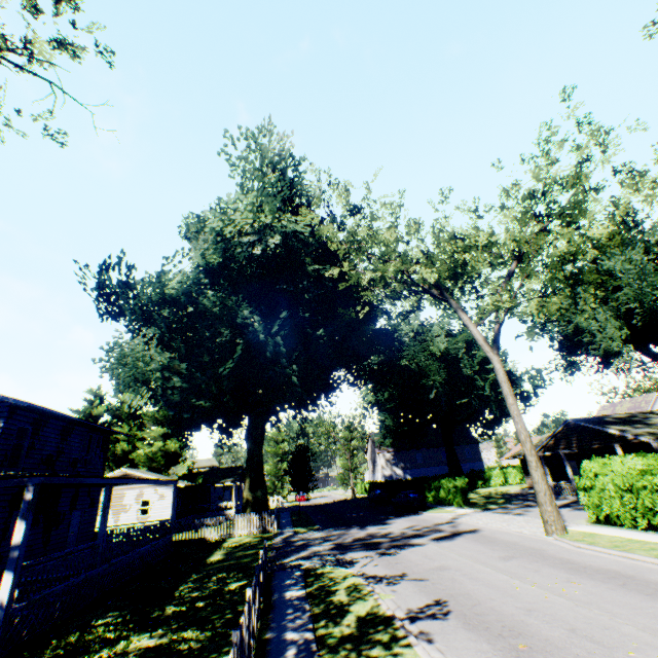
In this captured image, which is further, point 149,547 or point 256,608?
point 149,547

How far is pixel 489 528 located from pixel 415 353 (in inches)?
1175

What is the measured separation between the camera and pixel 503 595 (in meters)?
9.22

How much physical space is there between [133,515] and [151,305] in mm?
25489

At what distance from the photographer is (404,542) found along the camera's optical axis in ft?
57.2

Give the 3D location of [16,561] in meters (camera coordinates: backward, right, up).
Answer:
(-9.31, -8.83, -6.59)

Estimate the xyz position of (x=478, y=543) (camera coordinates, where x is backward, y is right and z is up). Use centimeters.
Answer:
(-1542, 701, -1005)

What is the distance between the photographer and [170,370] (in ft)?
91.8

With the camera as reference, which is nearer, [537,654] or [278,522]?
[537,654]

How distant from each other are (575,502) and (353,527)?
1678 cm

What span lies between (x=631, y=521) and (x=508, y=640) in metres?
12.7

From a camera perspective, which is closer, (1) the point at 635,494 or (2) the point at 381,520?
(1) the point at 635,494

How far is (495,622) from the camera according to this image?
25.5 feet

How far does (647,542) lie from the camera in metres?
12.3

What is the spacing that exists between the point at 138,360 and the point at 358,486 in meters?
51.7

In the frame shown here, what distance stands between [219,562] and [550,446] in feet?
89.0

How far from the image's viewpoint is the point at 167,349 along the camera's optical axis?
84.4 feet

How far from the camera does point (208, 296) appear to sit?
73.2 ft

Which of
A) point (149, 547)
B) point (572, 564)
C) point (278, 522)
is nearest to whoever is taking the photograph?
point (572, 564)

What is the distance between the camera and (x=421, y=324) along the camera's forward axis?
4819cm

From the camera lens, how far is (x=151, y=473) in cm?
3744

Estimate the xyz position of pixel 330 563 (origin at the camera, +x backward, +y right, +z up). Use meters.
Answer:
(-14.65, 0.07, -10.46)

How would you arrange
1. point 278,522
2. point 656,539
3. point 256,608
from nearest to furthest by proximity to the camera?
point 256,608
point 656,539
point 278,522
